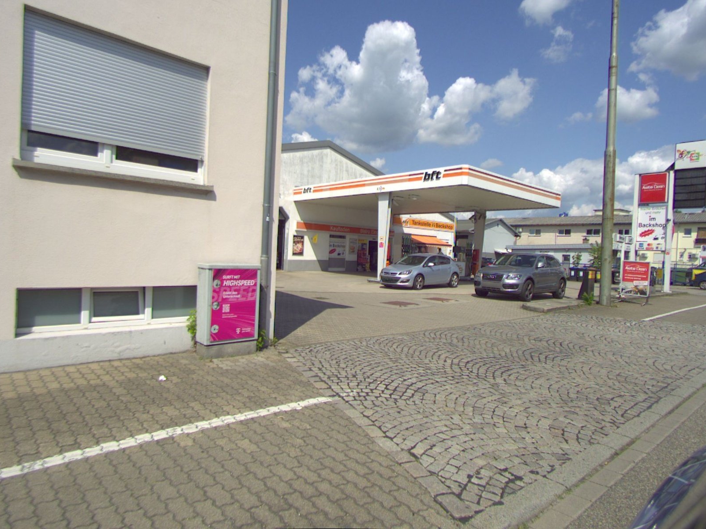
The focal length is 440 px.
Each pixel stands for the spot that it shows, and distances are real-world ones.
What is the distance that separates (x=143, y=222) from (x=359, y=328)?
442 centimetres

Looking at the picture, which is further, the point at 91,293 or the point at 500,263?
the point at 500,263

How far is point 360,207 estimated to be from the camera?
30077mm

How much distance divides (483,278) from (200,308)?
39.2 feet

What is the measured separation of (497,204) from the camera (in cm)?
2513

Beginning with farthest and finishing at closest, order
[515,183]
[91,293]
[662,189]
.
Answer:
[662,189]
[515,183]
[91,293]

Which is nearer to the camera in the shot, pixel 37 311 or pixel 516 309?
pixel 37 311

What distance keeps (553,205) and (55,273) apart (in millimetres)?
24672

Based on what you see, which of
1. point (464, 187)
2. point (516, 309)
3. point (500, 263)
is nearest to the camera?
point (516, 309)

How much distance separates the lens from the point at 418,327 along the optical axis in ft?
28.6

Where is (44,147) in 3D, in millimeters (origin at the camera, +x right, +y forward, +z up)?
(-3258, 4458, 1191)

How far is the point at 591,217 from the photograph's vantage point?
70.1 meters

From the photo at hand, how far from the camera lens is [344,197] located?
80.2 feet

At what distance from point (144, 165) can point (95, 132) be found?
61 cm

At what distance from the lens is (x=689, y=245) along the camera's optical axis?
2354 inches

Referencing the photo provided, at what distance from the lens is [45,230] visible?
440 cm

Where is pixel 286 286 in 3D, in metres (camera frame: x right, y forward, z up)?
(-2.73, 17.65, -0.88)

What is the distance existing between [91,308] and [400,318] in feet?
21.3

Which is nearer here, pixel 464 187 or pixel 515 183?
pixel 464 187

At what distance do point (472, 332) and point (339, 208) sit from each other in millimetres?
21553

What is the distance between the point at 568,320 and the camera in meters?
10.9

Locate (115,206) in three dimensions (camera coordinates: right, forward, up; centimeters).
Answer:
(-271, 486, 63)

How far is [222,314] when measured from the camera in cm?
542
